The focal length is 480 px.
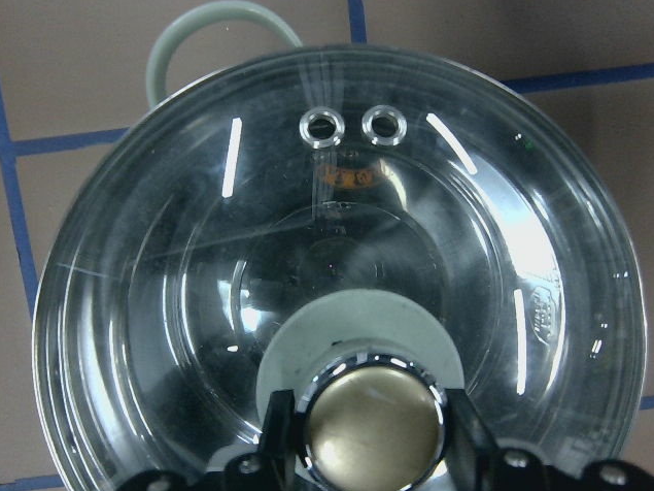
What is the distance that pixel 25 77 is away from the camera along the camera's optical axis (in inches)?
12.33

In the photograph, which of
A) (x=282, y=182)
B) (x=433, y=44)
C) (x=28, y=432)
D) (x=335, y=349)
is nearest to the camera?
(x=335, y=349)

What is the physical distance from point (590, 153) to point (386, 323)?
0.24 meters

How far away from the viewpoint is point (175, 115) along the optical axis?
0.18 metres

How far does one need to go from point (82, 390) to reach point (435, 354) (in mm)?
137

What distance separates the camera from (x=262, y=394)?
0.549ft

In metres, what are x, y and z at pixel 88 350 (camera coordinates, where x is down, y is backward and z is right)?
(0.042, -0.190, -0.095)

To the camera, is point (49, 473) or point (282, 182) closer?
point (282, 182)

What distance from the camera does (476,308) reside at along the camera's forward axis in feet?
0.78

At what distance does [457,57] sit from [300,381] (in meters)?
0.25

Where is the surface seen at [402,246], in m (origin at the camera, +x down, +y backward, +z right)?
(0.000, -0.248, 0.039)

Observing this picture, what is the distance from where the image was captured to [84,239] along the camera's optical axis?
0.595ft

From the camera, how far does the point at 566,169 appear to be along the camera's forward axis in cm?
19.2

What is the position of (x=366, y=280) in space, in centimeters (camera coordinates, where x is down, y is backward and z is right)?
(1.9, -25.7, 2.1)

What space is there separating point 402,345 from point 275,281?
0.10 metres

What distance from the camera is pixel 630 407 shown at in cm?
19.6

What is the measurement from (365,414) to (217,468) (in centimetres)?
4.6

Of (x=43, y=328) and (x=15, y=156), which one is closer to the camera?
(x=43, y=328)

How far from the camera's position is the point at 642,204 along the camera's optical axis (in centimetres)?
32.4

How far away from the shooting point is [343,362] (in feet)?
0.48

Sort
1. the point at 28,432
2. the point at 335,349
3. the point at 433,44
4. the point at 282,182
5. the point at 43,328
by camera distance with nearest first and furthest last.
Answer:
the point at 335,349 < the point at 43,328 < the point at 282,182 < the point at 433,44 < the point at 28,432

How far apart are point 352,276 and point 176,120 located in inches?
4.76
